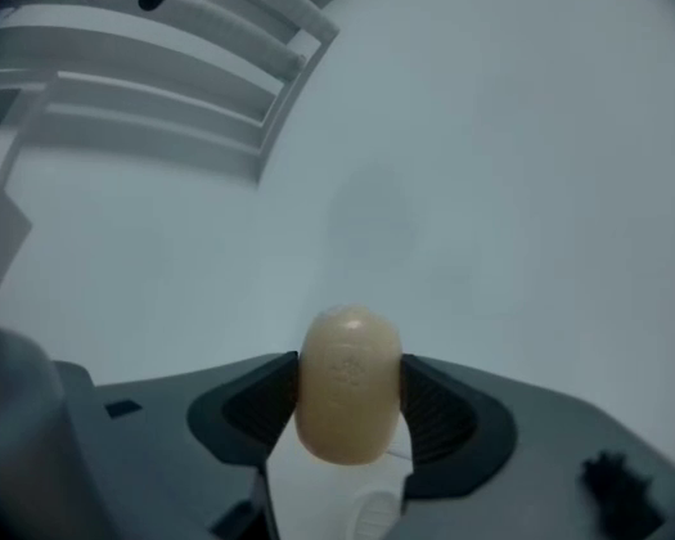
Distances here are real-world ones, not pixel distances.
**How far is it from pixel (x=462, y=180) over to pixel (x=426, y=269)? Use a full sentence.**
The vector from pixel (x=462, y=180) to pixel (x=426, y=269) has a length of 144mm.

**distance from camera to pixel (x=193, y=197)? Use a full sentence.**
Pixel (x=193, y=197) appears at a camera distance of 556mm.

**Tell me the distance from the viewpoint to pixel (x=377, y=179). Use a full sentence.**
From the lens, pixel (x=377, y=179) is about 335mm away.

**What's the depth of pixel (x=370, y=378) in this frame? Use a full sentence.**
The camera sees pixel (x=370, y=378) at a depth of 85mm.

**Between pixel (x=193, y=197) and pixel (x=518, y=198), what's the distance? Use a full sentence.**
The distance separating pixel (x=193, y=197) and pixel (x=518, y=198) is roughly 831mm.

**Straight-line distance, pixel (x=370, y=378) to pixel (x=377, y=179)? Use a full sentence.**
The Euclidean distance from pixel (x=370, y=378) to pixel (x=377, y=179) measures 339mm.

